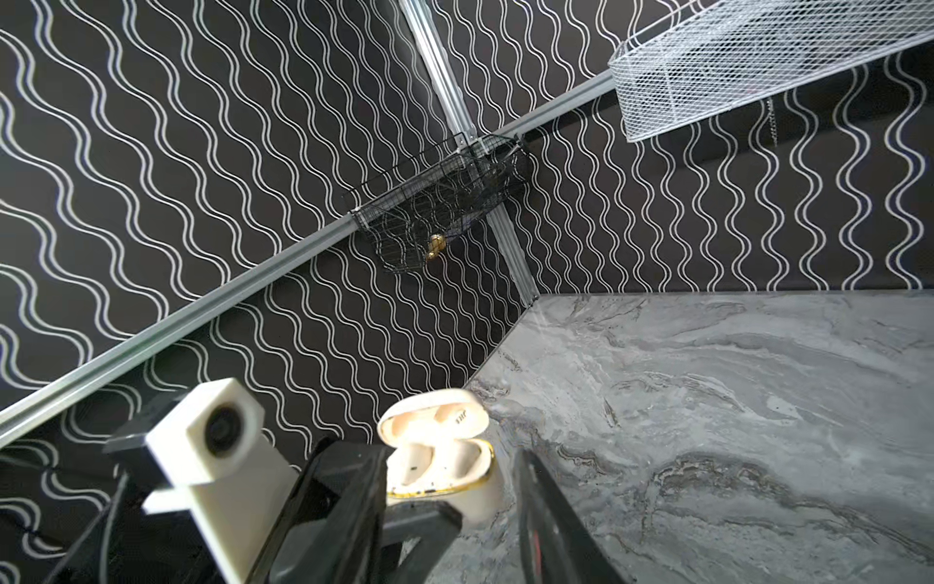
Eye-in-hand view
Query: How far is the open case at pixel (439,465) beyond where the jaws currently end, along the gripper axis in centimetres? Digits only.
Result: 3
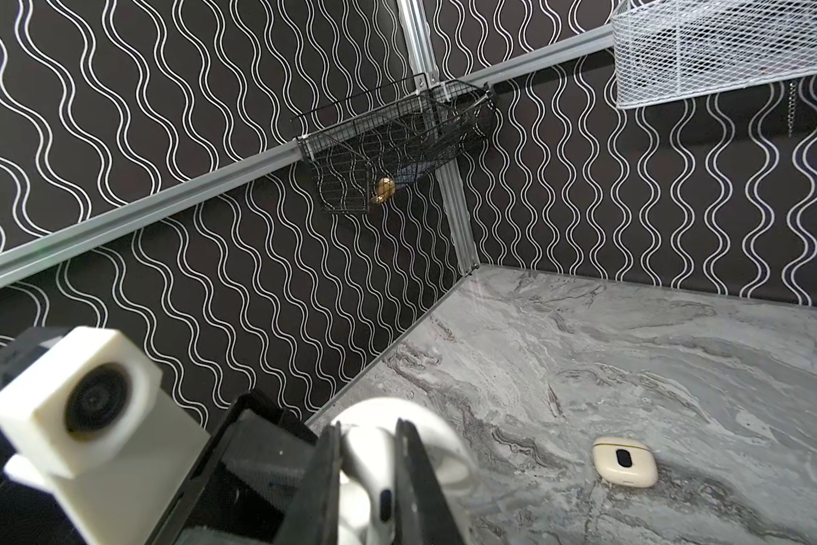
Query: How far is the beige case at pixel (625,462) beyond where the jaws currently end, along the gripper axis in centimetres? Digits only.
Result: 16
